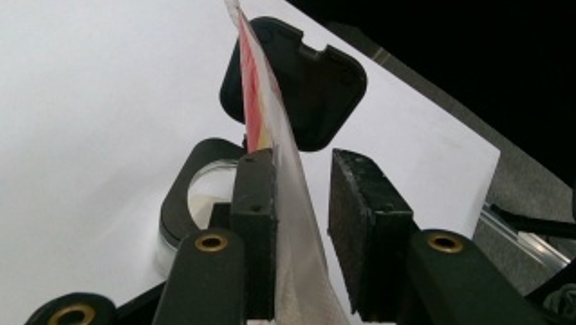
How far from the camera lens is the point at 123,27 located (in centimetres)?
37.0

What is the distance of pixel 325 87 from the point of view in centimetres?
21.3

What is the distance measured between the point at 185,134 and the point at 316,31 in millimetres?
217

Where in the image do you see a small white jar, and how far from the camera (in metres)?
(194, 199), 0.225 metres

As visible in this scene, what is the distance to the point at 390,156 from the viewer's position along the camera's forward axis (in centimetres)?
39.6

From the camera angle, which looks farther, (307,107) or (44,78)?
(44,78)

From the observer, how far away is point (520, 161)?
58.51 inches

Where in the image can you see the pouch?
[288,230]

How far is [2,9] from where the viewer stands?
0.334m

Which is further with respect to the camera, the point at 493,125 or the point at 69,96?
the point at 493,125

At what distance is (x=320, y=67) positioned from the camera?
206 mm

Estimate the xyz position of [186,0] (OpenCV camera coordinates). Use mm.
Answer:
(-108, -172, 416)

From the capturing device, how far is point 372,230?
8.1 centimetres

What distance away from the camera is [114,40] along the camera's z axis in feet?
1.176

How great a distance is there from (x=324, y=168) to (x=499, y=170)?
4.214 ft

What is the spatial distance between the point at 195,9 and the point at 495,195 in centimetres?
127.5

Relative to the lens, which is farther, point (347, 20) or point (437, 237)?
point (347, 20)

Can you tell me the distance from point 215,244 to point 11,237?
0.245 meters

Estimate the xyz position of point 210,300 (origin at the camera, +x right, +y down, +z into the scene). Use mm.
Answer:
(-12, 21, 59)
